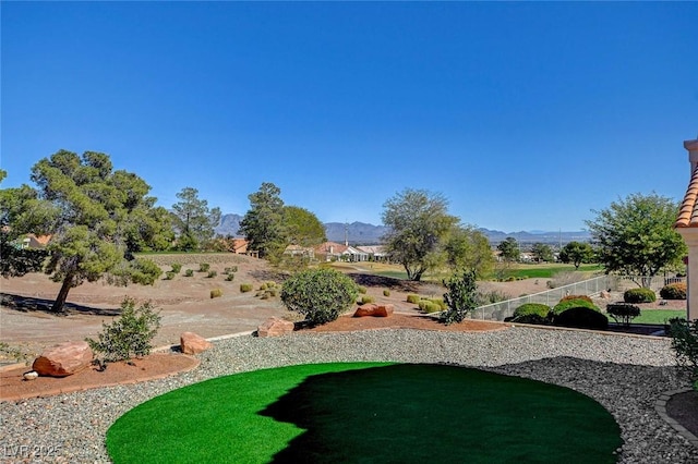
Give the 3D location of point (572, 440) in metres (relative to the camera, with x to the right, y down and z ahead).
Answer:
(2.80, 2.63, 6.23)

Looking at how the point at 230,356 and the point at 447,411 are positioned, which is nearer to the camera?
the point at 447,411

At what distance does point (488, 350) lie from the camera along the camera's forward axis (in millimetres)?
12359

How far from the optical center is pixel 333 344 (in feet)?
43.5

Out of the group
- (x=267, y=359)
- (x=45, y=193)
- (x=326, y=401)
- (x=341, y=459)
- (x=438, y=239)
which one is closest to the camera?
(x=341, y=459)

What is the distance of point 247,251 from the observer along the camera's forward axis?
2904 inches

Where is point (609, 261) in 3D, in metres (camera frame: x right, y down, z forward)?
(14.77, 1.70, 28.12)

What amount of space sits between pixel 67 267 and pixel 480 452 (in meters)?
20.4

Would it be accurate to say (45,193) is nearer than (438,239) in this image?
Yes

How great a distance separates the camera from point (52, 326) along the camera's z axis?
19.2 m

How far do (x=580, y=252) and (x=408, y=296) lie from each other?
163 ft

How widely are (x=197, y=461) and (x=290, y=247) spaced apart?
173 feet

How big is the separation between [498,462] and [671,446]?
2179 millimetres

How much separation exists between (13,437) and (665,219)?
30.1 meters

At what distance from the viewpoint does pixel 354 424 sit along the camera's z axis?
22.8 feet

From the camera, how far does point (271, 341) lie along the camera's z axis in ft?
44.9

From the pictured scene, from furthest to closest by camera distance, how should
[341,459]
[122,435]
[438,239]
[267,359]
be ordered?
[438,239]
[267,359]
[122,435]
[341,459]

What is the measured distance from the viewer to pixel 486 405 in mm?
7742

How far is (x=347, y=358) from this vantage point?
11891 mm

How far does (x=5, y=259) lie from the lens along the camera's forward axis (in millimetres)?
20719

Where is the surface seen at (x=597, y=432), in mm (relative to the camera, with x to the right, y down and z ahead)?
(3256, 2641, 6500)

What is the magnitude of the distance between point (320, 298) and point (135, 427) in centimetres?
872
